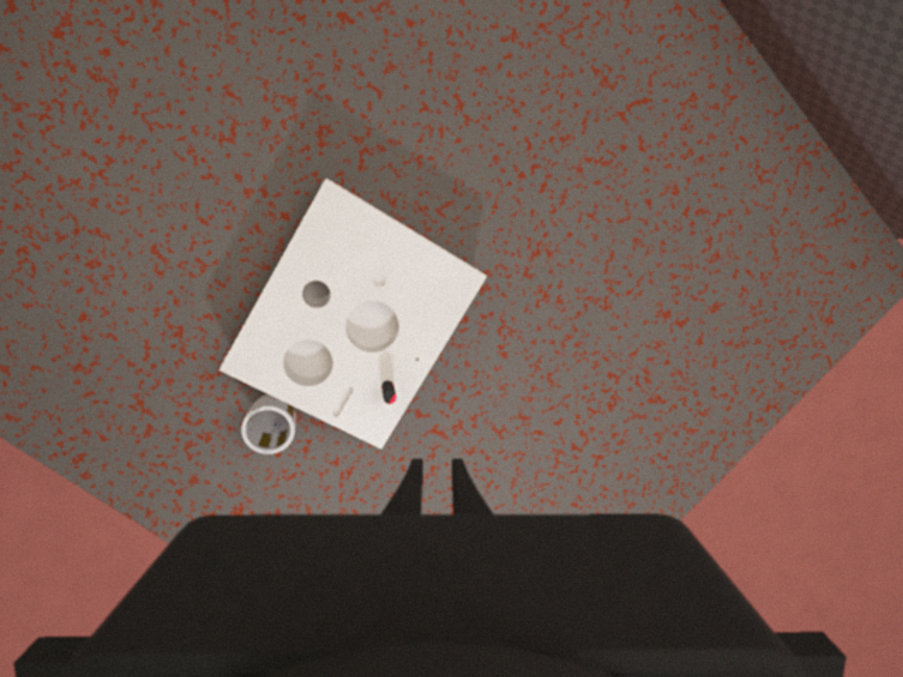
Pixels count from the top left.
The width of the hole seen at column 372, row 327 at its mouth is 47 mm.
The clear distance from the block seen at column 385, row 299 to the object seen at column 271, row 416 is 8 mm.
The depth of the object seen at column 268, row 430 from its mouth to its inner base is 58 mm.
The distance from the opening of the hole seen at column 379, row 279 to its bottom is 4 mm.
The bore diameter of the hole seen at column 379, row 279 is 12 mm.
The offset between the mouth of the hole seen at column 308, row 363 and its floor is 26 mm.
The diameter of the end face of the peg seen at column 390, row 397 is 12 mm.
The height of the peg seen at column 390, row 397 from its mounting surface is 30 mm.
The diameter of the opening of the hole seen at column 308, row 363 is 44 mm.
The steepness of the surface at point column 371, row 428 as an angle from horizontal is 0 degrees.
